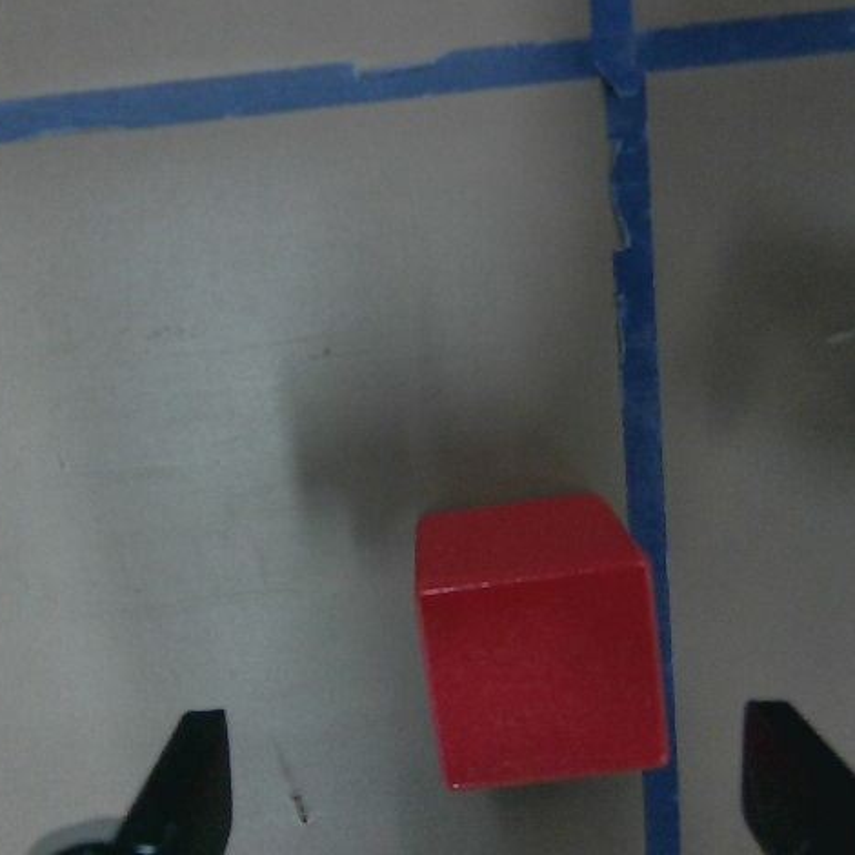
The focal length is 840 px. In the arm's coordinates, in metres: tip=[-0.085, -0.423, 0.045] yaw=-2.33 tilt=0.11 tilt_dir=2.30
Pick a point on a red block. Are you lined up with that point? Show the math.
Red block: pixel (537, 610)
Going straight down, the gripper lands at: (478, 711)
Error right in the picture ≈ 0.012 m
Error up in the picture ≈ 0.021 m
Picture right, in the arm's axes = (cos(yaw), sin(yaw)) = (cos(-2.33), sin(-2.33)) = (-0.688, -0.725)
Picture up, in the arm's axes = (-sin(yaw), cos(yaw)) = (0.725, -0.688)
Move = error right * picture right + error up * picture up = 0.012 * (-0.688, -0.725) + 0.021 * (0.725, -0.688) = (0.007, -0.023) m
New position = tip + move = (-0.085, -0.423) + (0.007, -0.023) = (-0.078, -0.446) m
Distance to move = sqrt(0.007^2 + (-0.023)^2) = 0.024 m
Lined up (within 0.02 m)? 0.024 >= 0.02, so no
